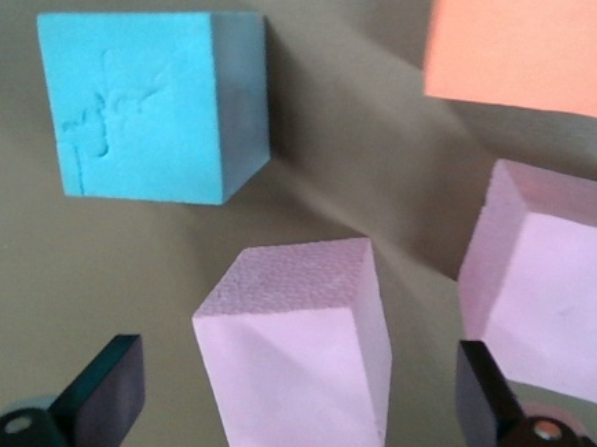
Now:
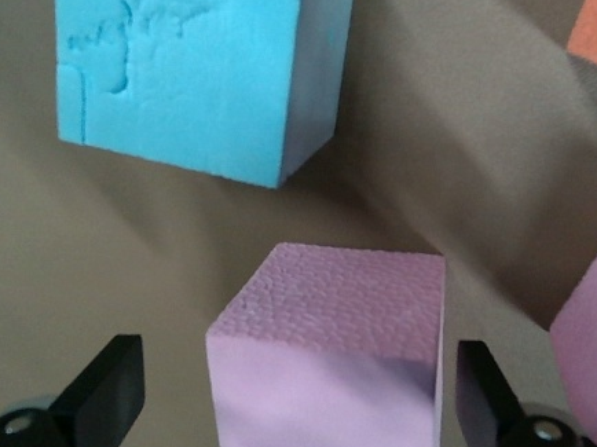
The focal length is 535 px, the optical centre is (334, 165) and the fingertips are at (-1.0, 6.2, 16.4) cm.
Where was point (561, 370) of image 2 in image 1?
[463, 305]
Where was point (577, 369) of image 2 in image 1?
[468, 301]
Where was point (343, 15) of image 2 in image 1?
[258, 72]
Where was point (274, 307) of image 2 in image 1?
[240, 292]
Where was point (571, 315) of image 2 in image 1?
[467, 265]
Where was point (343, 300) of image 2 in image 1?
[290, 279]
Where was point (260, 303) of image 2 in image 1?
[230, 291]
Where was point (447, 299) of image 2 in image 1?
[378, 269]
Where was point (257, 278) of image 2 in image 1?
[228, 276]
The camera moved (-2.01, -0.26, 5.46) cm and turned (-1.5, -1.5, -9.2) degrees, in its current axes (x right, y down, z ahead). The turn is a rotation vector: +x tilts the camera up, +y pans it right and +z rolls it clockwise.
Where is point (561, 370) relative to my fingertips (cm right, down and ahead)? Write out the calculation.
In image 1: (463, 305)
Lens distortion: small
Without the rotation = (463, 305) rotated by (1.5, 1.5, 9.2) degrees = (454, 311)
Shift in x = 454 - 561 = -107 px
Pixels from centre = 454 - 334 = 120 px
Depth = (focal length * move right - pixels from centre * move ahead) / shift = (535 * (-2.01) - 120 * 5.46) / (-107) = (-1075.35 - 655.2) / (-107) = -1730.55 / (-107) = 16.2 cm
Right of the camera = (x - centre x) * depth / focal length = (561 - 334) * 16.2 / 535 = 6.9 cm
Down from the camera = (y - centre y) * depth / focal length = (370 - 165) * 16.2 / 535 = 6.2 cm
From the fingertips = (right, down, depth) - fingertips = (6.9, 6.2, 16.2) - (-1.0, 6.2, 16.4) = (7.9, 0.0, -0.2) cm
Between the fingers? no
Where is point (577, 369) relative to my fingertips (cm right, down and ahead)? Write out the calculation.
In image 1: (468, 301)
Lens distortion: small
Without the rotation = (468, 301) rotated by (1.5, 1.5, 9.2) degrees = (460, 308)
Shift in x = 460 - 577 = -117 px
Pixels from centre = 460 - 334 = 126 px
Depth = (focal length * move right - pixels from centre * move ahead) / shift = (535 * (-2.01) - 126 * 5.46) / (-117) = (-1075.35 - 687.96) / (-117) = -1763.31 / (-117) = 15.1 cm
Right of the camera = (x - centre x) * depth / focal length = (577 - 334) * 15.1 / 535 = 6.9 cm
Down from the camera = (y - centre y) * depth / focal length = (369 - 165) * 15.1 / 535 = 5.8 cm
From the fingertips = (right, down, depth) - fingertips = (6.9, 5.8, 15.1) - (-1.0, 6.2, 16.4) = (7.9, -0.4, -1.3) cm
Between the fingers? no
